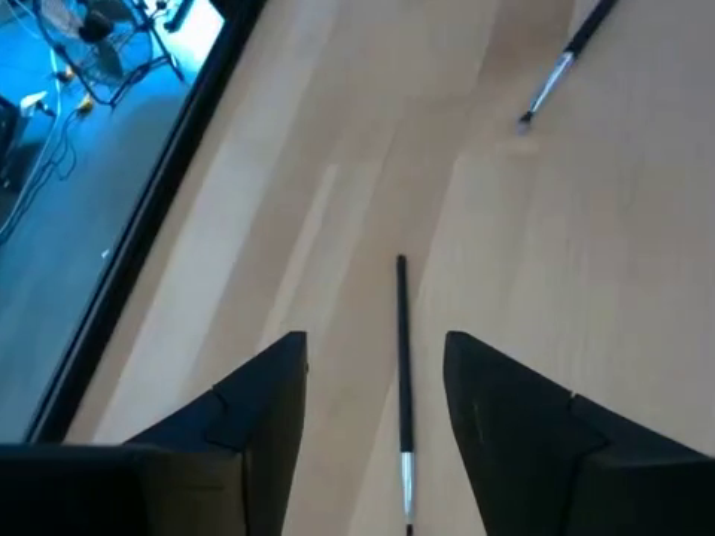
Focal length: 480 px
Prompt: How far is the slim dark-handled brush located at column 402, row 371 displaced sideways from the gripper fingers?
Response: It's 2.6 centimetres to the right.

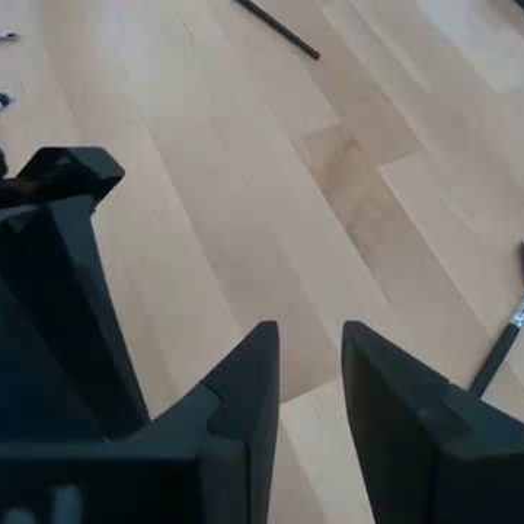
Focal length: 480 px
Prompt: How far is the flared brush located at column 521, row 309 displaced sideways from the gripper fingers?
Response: It's 14.6 centimetres to the right.

